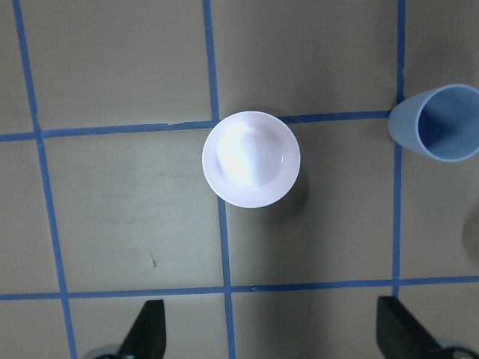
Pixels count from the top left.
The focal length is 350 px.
What's the z-distance of the blue cup at pixel 435,123 from the camera, in millimeters? Format: JSON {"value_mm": 458}
sideways offset the blue cup at pixel 435,123 vs gripper
(in millimeters) Format: JSON Use signs: + is left. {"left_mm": -244}
Should the arm shift up or down, in the image from its camera, to be aimed at the blue cup at pixel 435,123? Format: JSON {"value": "up"}
